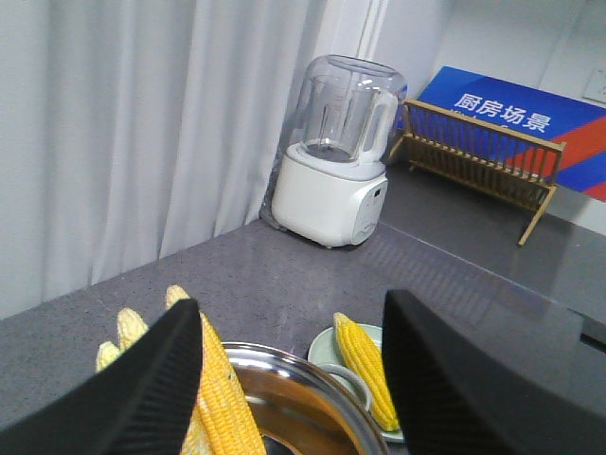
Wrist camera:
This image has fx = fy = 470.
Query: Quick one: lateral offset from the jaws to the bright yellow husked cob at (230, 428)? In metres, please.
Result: Left: 0.049 m
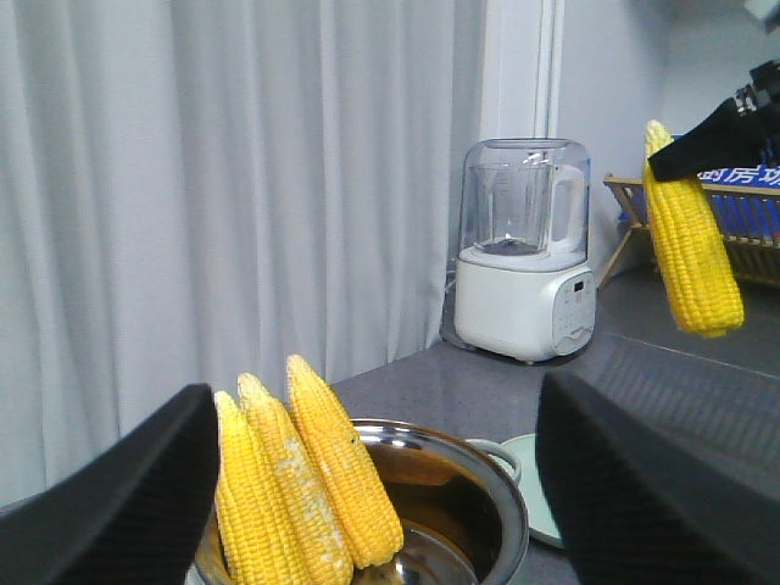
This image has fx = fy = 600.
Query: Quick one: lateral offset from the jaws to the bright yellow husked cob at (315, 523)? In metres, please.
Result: Left: 0.040 m
